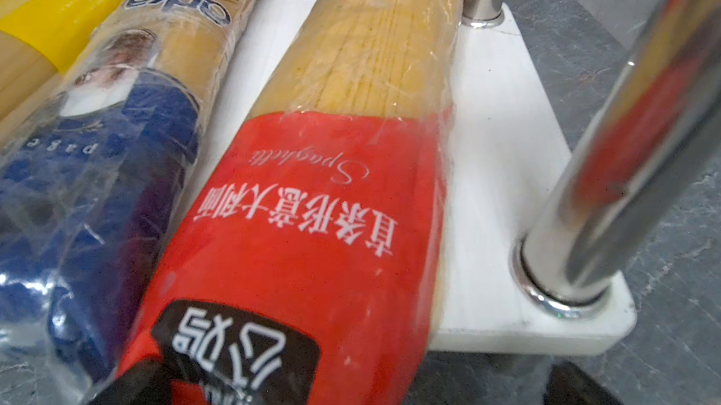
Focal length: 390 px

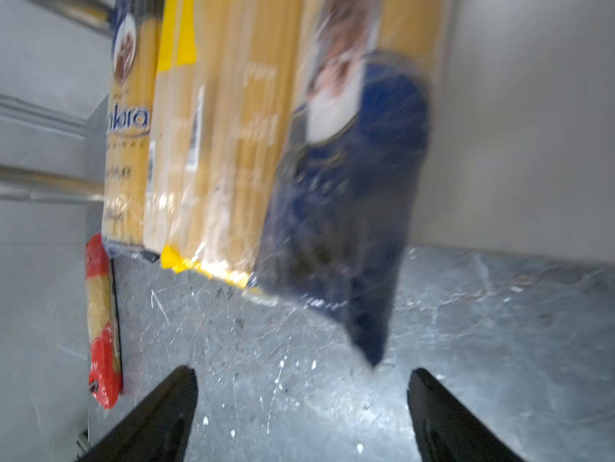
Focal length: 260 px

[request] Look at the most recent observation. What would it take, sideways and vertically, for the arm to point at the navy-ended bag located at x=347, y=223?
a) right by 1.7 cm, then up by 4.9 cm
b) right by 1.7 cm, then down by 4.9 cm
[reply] a
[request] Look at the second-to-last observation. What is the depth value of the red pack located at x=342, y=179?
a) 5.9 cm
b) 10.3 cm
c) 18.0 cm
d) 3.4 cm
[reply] b
